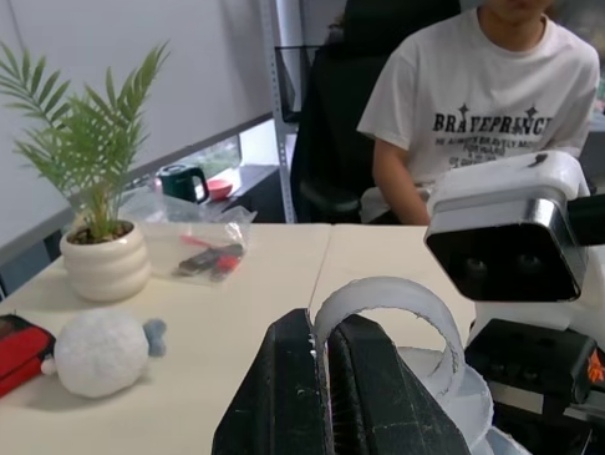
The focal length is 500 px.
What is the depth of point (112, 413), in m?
0.410
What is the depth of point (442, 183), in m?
0.161
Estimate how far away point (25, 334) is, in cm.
48.2
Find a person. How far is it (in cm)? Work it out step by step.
Pixel: (483, 100)
Endpoints: (375, 143), (591, 46)
Size in the image = √((591 - 375)² + (143 - 46)²) = 237 px
Physical size ≈ 49.2 cm
Depth = focal length × physical size / size in the image = 500 × 49.2 / 237 = 103.8 cm
